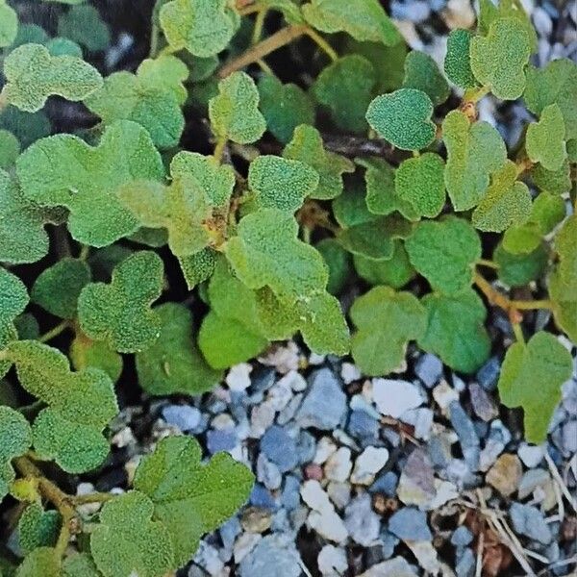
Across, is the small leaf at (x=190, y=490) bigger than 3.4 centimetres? no
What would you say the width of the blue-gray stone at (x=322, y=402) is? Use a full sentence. The width across the blue-gray stone at (x=322, y=402) works out to 0.9 centimetres.
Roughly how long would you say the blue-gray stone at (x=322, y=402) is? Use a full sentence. In real life, the blue-gray stone at (x=322, y=402) is about 1.3 centimetres long.
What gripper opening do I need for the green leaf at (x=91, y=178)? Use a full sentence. The real width of the green leaf at (x=91, y=178) is roughly 2.6 centimetres.
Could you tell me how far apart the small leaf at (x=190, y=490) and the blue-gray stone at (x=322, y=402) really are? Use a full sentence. The real-world distance between the small leaf at (x=190, y=490) and the blue-gray stone at (x=322, y=402) is approximately 4.5 centimetres.
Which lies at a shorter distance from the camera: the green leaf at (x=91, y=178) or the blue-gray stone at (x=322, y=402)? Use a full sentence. Between the blue-gray stone at (x=322, y=402) and the green leaf at (x=91, y=178), the nearer to the camera turns out to be the green leaf.
